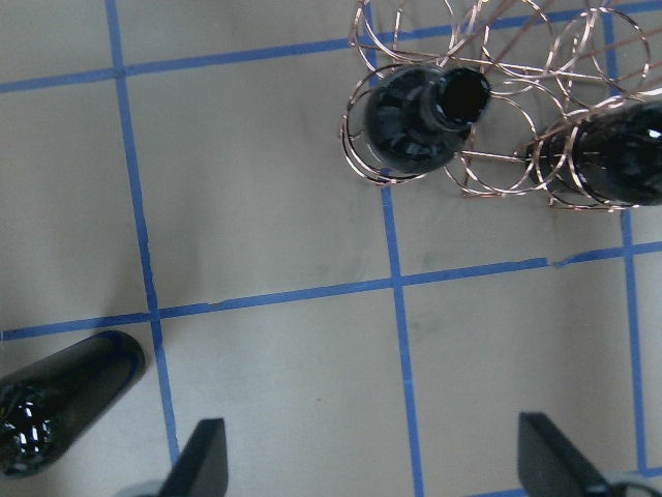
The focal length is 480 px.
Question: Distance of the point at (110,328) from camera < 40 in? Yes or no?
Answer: yes

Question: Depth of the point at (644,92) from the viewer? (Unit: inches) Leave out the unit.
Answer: 18.6

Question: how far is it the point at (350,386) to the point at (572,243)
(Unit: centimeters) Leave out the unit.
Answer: 26.8

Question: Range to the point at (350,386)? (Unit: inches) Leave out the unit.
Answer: 19.1

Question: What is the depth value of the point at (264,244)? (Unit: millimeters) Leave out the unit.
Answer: 473

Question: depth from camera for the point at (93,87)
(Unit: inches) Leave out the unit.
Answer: 18.0

